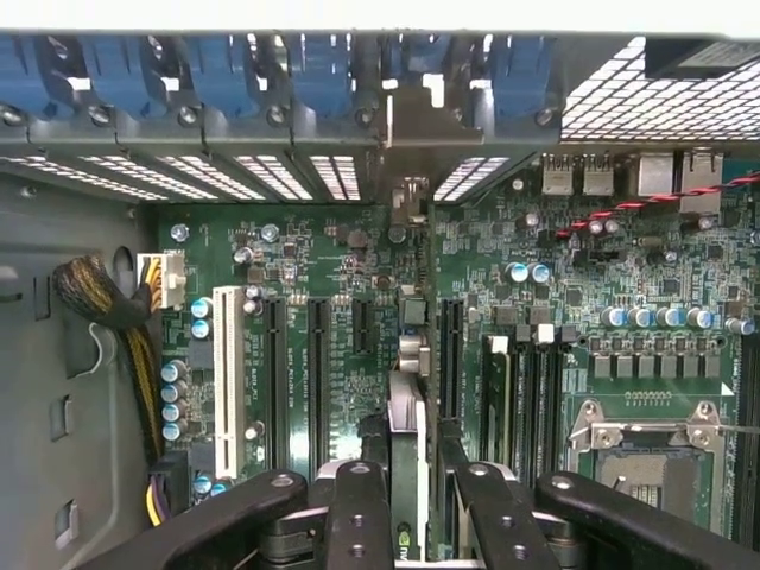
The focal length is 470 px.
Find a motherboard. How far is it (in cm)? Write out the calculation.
Location: (584, 350)
Opposite edges: (163, 320), (741, 358)
Apparent size = √((741 - 163)² + (358 - 320)²) = 579 px
Physical size ≈ 27.4 cm
Distance from the camera = focal length × physical size / apparent size = 470 × 27.4 / 579 = 22.2 cm
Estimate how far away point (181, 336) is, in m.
0.217
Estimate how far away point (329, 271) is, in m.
0.217
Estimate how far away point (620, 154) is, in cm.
19.2
